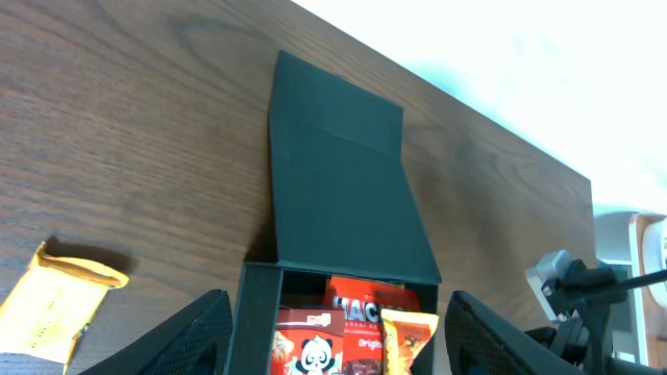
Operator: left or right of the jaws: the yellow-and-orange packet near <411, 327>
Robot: Easy: right.
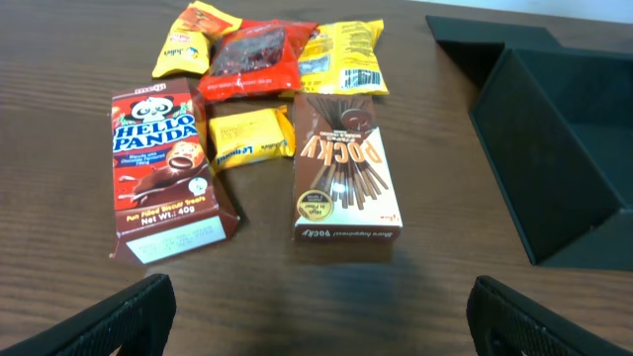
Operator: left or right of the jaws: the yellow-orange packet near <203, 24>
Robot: Easy: left.
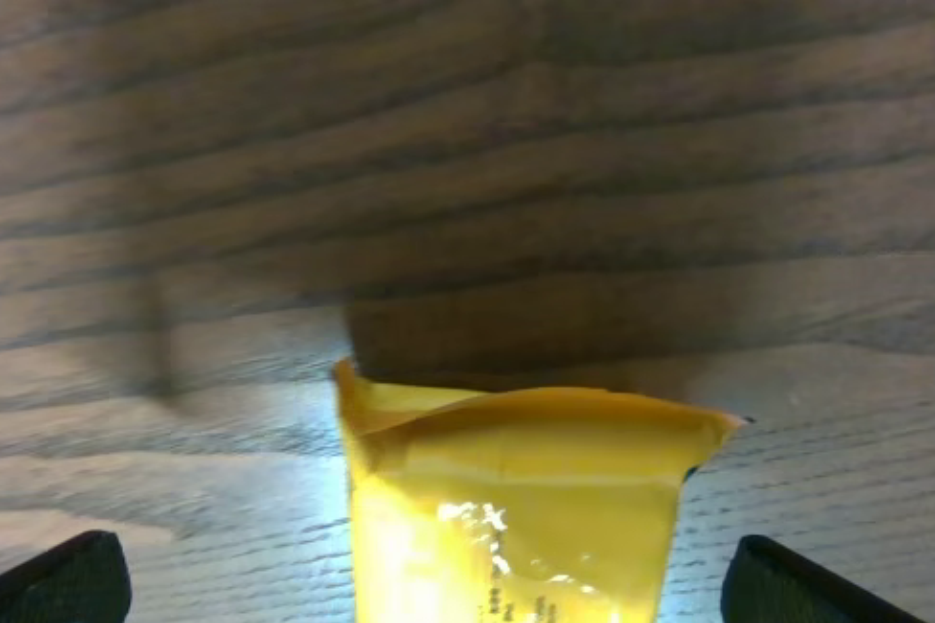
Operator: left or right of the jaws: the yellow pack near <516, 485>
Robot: Easy: right.
